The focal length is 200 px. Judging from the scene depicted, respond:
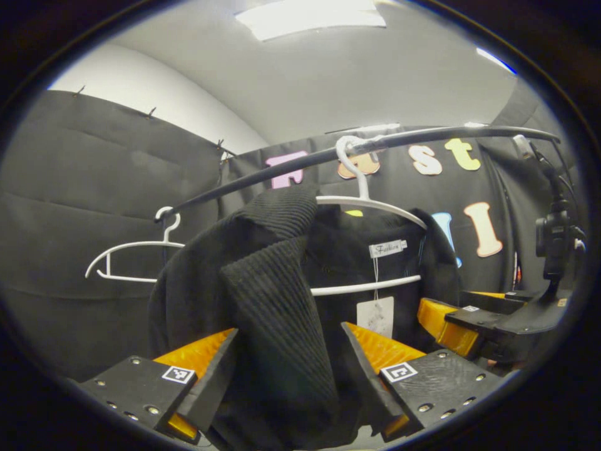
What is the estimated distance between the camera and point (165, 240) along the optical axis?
1.435 ft

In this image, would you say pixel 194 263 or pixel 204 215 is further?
pixel 204 215

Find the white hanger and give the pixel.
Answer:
(369, 203)

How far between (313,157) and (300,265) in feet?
0.690

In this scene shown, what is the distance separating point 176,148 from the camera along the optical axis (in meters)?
1.043

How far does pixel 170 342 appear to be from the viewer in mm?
116

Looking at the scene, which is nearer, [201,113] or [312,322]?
[312,322]

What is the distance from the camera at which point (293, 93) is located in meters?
1.988

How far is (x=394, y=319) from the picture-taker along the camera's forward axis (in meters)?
0.239

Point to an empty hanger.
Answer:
(137, 263)

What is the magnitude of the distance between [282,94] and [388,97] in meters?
1.392

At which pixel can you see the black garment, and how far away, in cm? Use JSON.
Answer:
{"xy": [262, 275], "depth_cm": 10.4}

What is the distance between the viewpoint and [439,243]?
24.0cm

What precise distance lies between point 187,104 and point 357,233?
82.38 inches

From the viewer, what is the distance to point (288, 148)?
1340 millimetres

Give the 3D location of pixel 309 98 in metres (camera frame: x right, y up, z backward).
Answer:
(0.150, 1.838, -2.082)

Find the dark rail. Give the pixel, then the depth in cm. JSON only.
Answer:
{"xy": [273, 172], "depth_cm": 30.8}

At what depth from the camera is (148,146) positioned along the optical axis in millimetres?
840

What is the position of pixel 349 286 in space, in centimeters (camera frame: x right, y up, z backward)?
(5.7, -7.9, -21.6)

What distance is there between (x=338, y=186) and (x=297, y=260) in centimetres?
107.9

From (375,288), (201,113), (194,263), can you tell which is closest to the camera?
(194,263)
